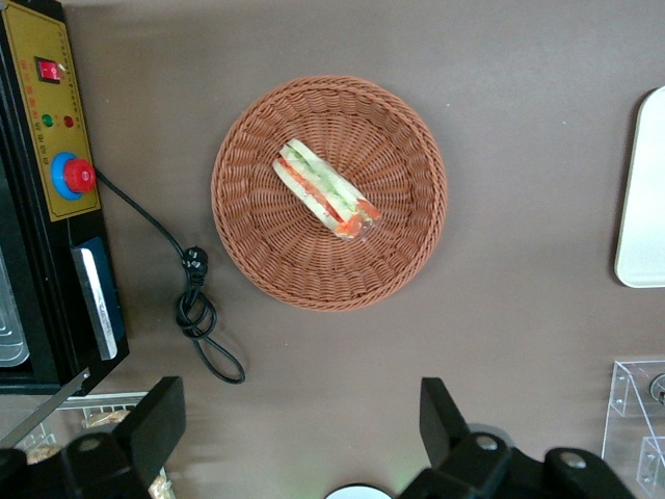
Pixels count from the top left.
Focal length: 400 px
For alignment with the basket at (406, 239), the direction of travel is right.
In the tool frame, the up-or-down offset from the tool line to the sandwich is 76 mm up.
The sandwich appears at a camera distance of 454 mm.
To be level with the basket, the gripper must still advance 380 mm.
